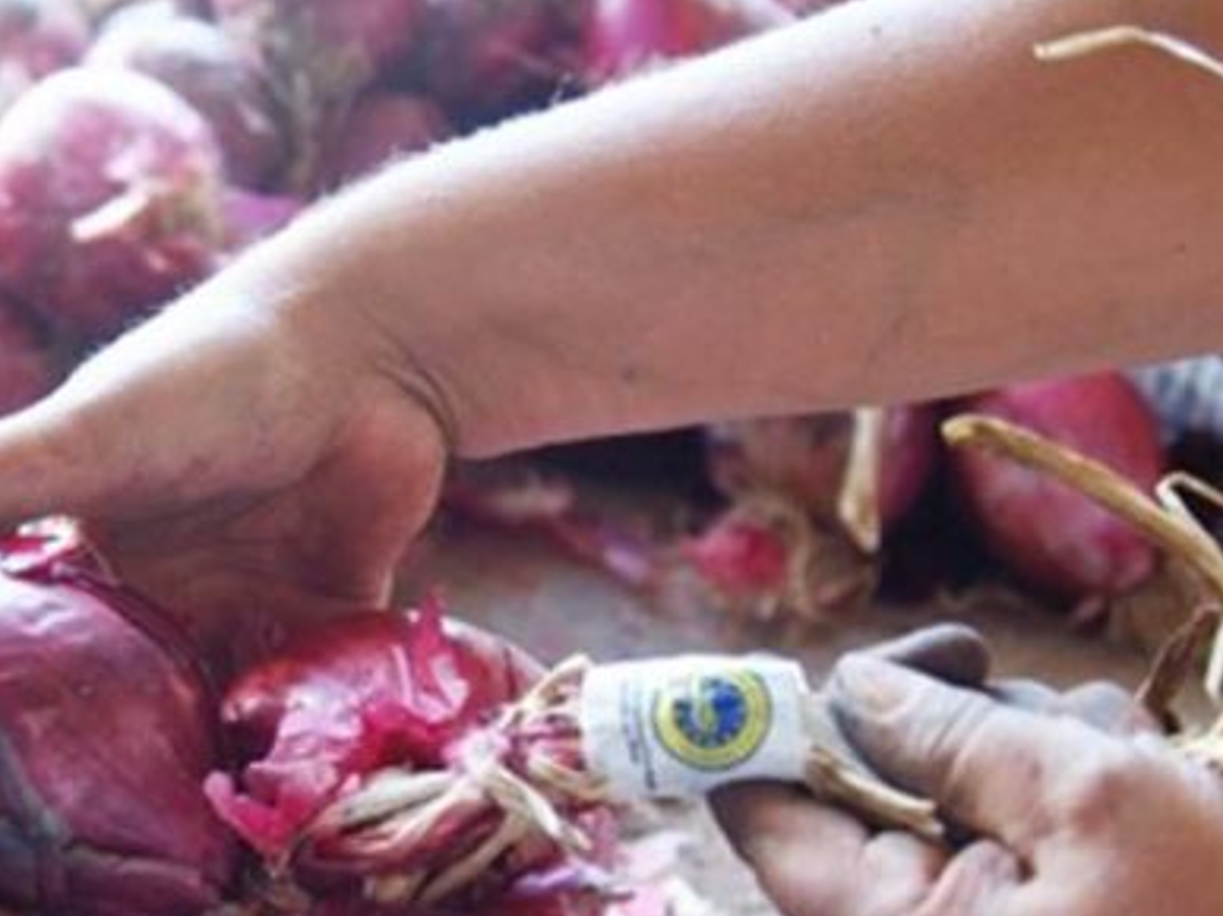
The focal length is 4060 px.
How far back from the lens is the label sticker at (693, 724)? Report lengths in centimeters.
79.4cm
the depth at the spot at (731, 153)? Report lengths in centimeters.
90.6cm
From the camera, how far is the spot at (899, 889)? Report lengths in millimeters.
765mm
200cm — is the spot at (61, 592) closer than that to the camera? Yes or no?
yes
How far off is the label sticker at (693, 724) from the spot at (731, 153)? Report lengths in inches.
6.8in
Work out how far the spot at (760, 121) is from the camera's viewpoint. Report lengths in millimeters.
903mm
